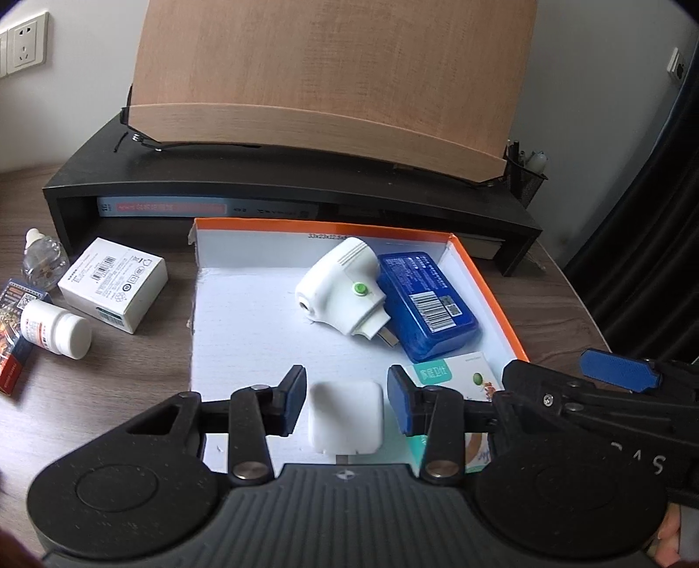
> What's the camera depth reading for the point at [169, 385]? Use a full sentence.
Looking through the camera, the point at [169, 385] is about 18.3 cm away.
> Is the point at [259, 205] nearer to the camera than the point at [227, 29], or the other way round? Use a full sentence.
Between the point at [227, 29] and the point at [259, 205], the lens is nearest to the point at [227, 29].
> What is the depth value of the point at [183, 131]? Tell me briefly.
The camera depth at the point at [183, 131] is 22.2 cm.
